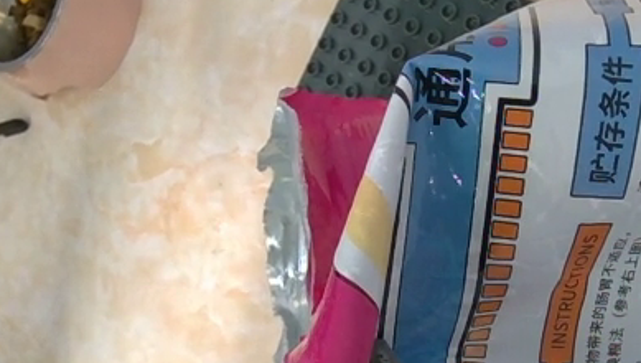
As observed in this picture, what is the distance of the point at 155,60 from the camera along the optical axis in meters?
0.531

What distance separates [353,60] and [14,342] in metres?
0.389

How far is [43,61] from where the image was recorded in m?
0.529

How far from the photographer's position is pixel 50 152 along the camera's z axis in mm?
593

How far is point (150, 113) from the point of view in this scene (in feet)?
1.741

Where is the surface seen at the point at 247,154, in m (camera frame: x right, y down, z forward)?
(-0.046, -0.017, 0.479)

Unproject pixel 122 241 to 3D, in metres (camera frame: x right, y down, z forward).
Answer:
(-0.146, 0.046, 0.539)

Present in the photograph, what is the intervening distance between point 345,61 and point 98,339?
292mm

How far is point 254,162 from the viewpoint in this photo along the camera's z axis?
475 millimetres

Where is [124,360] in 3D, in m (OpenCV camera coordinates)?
(-0.145, 0.134, 0.533)

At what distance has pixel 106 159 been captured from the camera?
21.83 inches

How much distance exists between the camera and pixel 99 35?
1.744 feet

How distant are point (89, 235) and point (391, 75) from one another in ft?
0.932

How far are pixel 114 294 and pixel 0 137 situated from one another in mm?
187

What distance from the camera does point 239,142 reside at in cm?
48.3

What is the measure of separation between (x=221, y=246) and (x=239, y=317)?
0.162ft

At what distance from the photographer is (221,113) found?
0.493 metres
